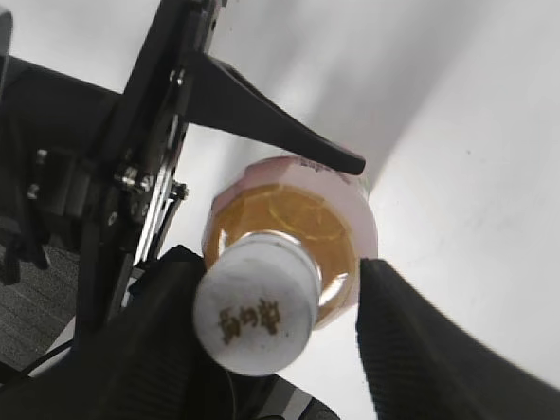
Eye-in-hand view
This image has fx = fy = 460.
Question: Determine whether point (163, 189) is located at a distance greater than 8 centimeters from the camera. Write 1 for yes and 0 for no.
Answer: 1

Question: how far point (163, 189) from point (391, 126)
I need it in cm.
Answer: around 16.6 centimeters

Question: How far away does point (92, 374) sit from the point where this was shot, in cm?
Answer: around 7.2 centimeters

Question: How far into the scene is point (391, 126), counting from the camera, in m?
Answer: around 0.300 meters

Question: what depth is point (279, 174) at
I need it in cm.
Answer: around 16.0 centimeters

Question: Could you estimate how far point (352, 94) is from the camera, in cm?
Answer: around 30.2 centimeters

